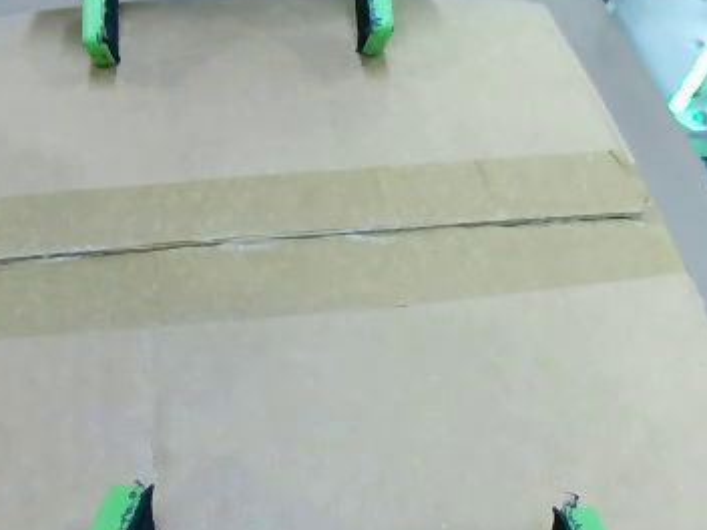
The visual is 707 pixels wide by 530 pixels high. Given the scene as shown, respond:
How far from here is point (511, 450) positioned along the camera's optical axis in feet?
0.56

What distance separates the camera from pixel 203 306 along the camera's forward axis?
18.4 cm

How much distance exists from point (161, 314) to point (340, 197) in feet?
0.20

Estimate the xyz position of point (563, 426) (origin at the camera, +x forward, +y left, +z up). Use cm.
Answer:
(17.4, -5.3, -3.9)

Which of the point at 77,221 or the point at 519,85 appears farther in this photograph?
the point at 519,85

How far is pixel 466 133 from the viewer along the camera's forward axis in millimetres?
232

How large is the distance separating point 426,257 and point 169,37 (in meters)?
0.13

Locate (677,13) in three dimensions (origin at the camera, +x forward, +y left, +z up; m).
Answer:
(0.559, -0.278, 0.219)

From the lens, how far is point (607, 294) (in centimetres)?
20.0

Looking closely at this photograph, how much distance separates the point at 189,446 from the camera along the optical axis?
16.1 centimetres

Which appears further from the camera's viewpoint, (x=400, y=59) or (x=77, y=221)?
(x=400, y=59)

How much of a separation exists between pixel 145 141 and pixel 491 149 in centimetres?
10.8

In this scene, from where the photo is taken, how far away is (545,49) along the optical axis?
0.27 m

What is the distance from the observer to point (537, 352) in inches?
7.34

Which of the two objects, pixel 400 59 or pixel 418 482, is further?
pixel 400 59

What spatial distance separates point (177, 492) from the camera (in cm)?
15.5

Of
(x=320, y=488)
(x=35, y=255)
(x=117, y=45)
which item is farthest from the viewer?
(x=117, y=45)

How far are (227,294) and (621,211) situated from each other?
123 millimetres

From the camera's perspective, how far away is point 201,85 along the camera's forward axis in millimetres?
234

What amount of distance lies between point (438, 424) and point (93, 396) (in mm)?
84

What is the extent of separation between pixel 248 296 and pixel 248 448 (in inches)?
1.66

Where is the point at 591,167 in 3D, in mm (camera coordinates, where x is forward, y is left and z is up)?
(229, -78, 33)

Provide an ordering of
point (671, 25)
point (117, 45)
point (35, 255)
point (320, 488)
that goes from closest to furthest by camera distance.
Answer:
point (320, 488), point (35, 255), point (117, 45), point (671, 25)
